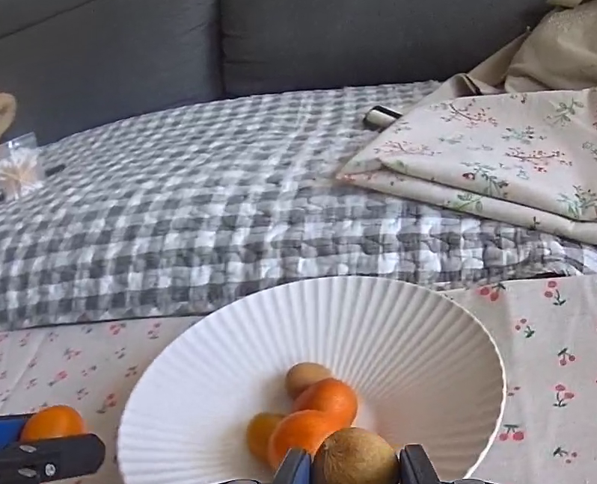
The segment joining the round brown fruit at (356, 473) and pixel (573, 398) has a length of 21.8 centimeters.
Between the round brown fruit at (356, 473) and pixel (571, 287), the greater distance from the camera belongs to pixel (571, 287).
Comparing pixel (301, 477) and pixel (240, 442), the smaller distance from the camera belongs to pixel (301, 477).
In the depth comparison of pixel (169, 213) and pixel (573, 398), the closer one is pixel (573, 398).
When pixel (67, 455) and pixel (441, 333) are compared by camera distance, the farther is pixel (441, 333).
